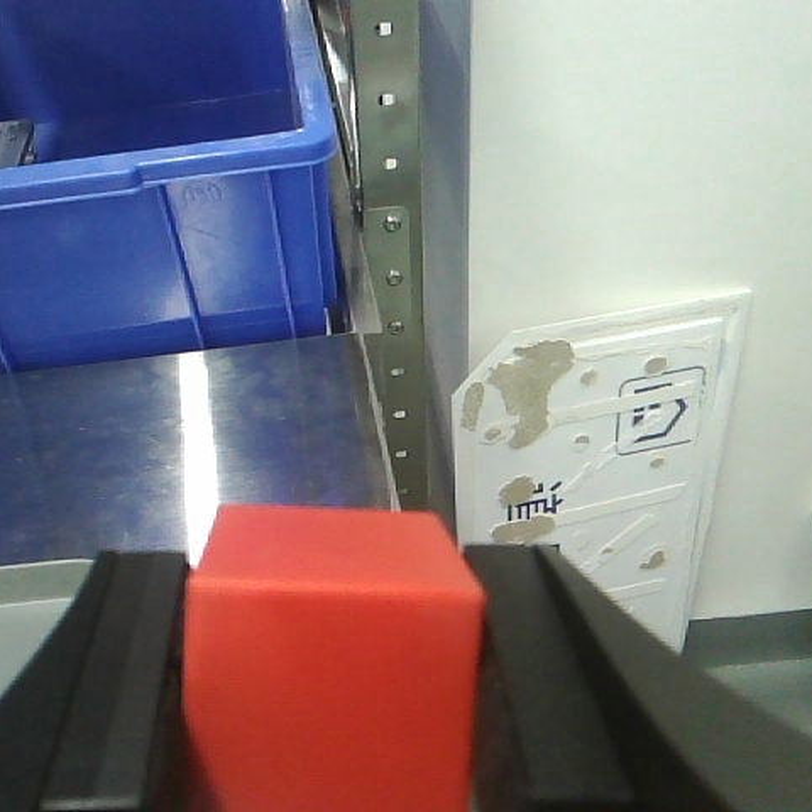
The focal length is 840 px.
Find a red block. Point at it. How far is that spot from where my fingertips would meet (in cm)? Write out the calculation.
Where the fingertips would meet: at (319, 587), depth ~ 12.0 cm
Red block: at (332, 621), depth ~ 8.7 cm
Ahead = object depth - fingertip depth = 8.7 - 12.0 = -3.3 cm
Right of the fingertips ~ 0.1 cm
Down from the fingertips ~ -0.5 cm
Total distance = sqrt(ahead**2 + right**2 + down**2) = sqrt((-3.3)**2 + 0.1**2 + (-0.5)**2) = 3.3 cm
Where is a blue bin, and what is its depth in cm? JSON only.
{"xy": [166, 220], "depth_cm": 51.2}
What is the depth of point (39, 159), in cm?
85.7
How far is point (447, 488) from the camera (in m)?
0.969
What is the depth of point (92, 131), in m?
0.887
